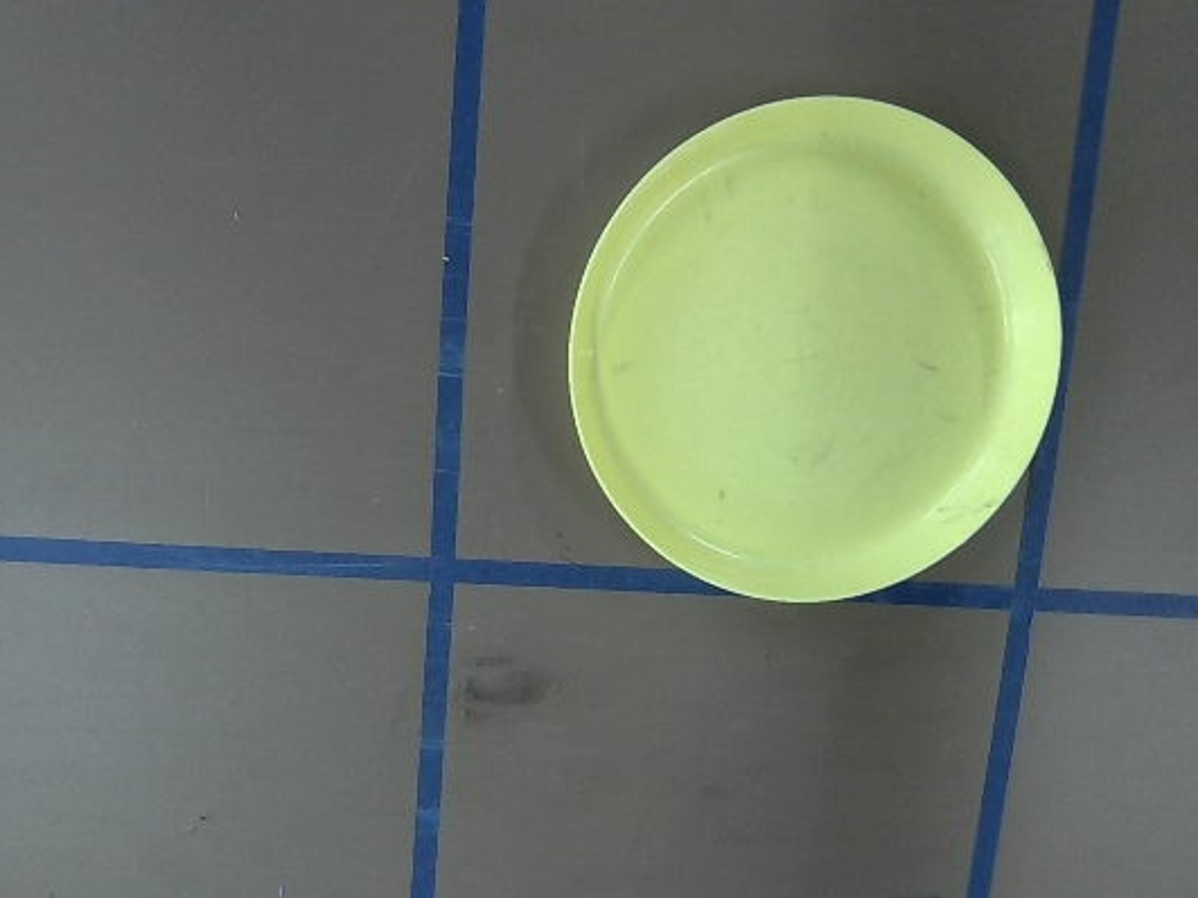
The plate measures 0.186 m across.
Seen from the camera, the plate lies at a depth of 0.401 m.
